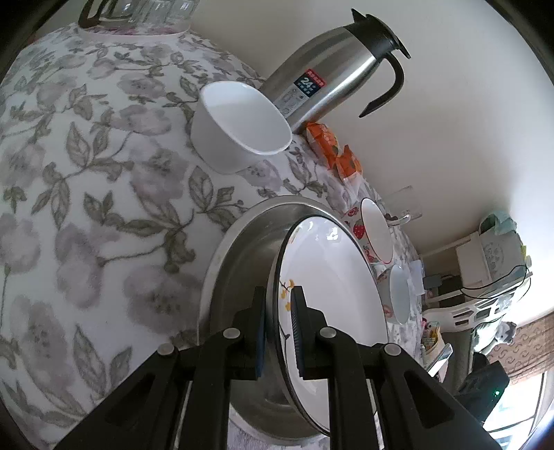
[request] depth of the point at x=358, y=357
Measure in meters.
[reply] 0.061 meters
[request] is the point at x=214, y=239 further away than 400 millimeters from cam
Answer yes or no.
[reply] No
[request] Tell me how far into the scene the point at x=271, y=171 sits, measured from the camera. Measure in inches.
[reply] 11.2 inches
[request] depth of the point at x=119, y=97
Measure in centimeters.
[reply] 15.8 centimeters
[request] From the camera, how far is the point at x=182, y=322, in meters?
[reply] 0.153 meters
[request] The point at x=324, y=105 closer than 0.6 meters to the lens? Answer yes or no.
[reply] Yes
